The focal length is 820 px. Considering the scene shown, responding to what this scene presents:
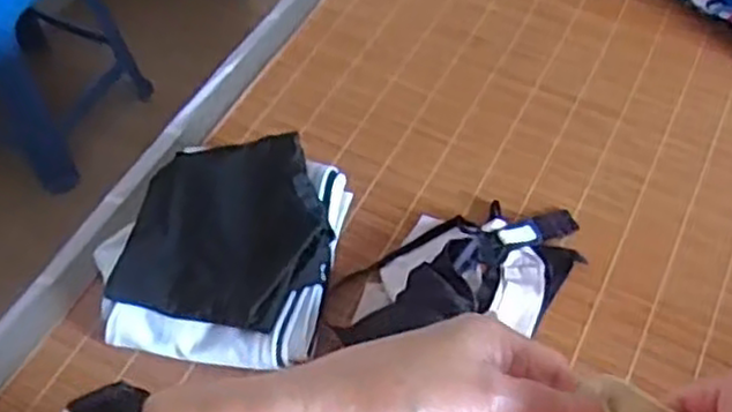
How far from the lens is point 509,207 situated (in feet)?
3.271

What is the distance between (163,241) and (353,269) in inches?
8.50

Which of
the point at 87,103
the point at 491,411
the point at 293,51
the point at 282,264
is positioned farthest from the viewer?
the point at 87,103

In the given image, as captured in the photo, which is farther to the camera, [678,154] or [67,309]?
[678,154]

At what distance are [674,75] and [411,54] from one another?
0.375 meters

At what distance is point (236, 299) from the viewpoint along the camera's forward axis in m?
0.870

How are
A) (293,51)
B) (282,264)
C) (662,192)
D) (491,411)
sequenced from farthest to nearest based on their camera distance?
(293,51), (662,192), (282,264), (491,411)

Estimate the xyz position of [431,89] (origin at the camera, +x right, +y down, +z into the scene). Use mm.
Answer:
(90, -160, 1128)

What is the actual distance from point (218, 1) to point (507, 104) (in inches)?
48.53

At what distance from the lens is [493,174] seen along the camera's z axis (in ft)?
3.382

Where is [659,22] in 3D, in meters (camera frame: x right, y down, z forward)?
(0.443, -0.277, 1.235)

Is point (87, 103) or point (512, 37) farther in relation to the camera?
point (87, 103)

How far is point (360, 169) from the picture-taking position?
103.6 cm

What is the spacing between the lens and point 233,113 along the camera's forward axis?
1082mm

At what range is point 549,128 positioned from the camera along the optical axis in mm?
1088

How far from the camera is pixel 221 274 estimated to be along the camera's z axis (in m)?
0.885

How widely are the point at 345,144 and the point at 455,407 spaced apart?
0.801 meters

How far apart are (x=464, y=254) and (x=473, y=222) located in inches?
2.44

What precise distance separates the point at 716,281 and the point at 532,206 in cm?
23.0

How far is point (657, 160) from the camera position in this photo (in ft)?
3.460

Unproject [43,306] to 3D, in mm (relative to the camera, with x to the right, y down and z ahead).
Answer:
(-362, 113, 923)

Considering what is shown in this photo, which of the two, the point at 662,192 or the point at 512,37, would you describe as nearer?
the point at 662,192

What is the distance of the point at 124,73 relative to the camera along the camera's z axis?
186.7cm
